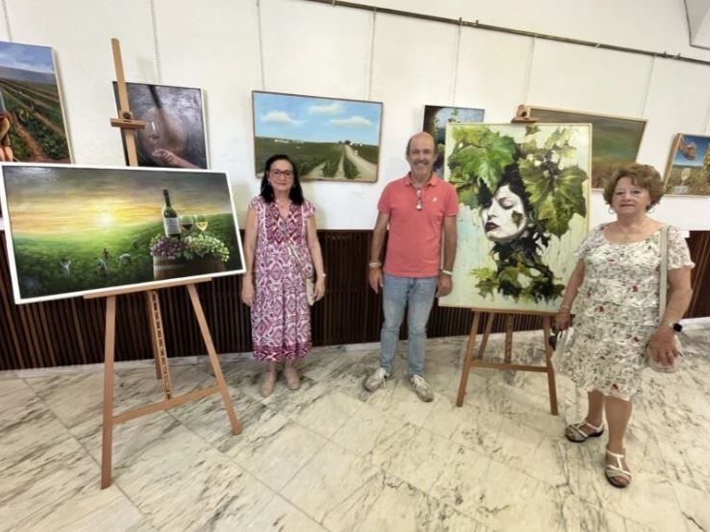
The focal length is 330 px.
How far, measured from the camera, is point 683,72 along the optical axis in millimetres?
2827

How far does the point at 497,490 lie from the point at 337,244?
1809 mm

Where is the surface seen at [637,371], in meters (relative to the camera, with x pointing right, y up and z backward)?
(1.32, -0.49, -1.53)

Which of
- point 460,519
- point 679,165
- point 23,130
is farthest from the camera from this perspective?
point 679,165

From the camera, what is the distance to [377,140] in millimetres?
2439

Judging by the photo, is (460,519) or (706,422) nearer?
(460,519)

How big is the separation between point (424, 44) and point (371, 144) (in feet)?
2.59

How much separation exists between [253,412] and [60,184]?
1.55 m

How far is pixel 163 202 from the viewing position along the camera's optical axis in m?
1.68

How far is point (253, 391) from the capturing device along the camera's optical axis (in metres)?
2.24

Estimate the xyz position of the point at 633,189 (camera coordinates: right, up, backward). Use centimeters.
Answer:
(123, 34, -145)

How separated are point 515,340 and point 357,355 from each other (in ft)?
5.10

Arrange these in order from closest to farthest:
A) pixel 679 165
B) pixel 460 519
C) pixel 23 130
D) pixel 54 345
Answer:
pixel 460 519 < pixel 23 130 < pixel 54 345 < pixel 679 165

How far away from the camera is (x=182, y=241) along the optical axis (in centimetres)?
171

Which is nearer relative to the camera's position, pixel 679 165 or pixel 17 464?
pixel 17 464

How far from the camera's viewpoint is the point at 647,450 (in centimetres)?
185

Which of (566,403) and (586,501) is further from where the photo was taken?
(566,403)

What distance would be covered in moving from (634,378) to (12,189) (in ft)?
9.34

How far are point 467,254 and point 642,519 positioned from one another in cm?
145

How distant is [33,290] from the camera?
4.54ft

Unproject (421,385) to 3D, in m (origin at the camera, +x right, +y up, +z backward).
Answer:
(0.46, -0.82, -2.26)

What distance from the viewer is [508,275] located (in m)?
2.01

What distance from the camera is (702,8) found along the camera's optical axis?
262cm
